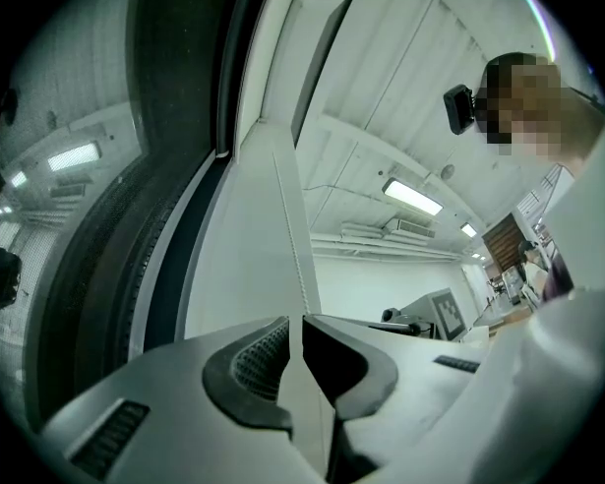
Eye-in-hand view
distance from camera to the spot at (x=322, y=268) - 2.35 metres.
distance from camera to the spot at (x=426, y=257) - 3.02 metres.
the spot at (x=434, y=269) observed depth - 3.07 metres.
range delta the spot at (x=387, y=164) minus the spot at (x=288, y=123) - 0.67 metres.
